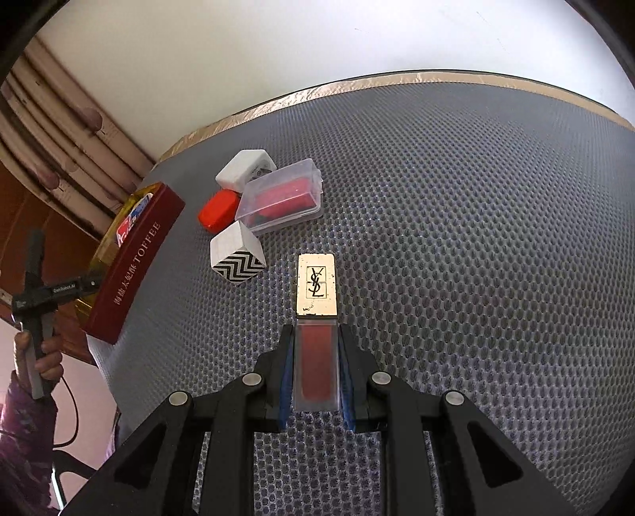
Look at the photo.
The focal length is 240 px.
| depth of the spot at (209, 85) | 422 millimeters |
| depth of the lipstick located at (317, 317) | 111 millimeters |
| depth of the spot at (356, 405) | 68 millimeters |
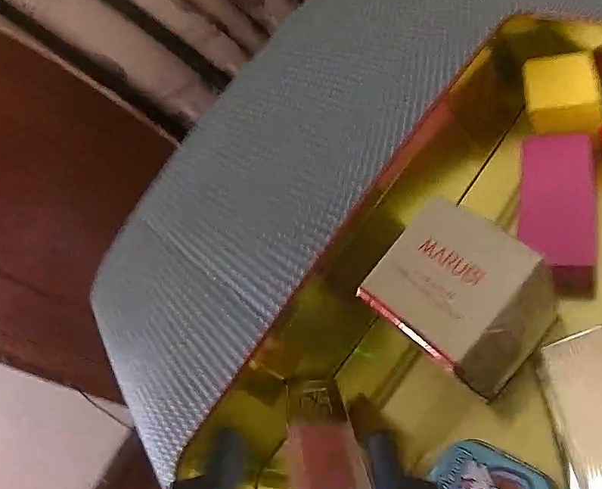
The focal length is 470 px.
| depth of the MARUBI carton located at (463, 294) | 147 millimeters |
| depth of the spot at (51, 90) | 649 millimeters |
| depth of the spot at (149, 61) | 638 millimeters |
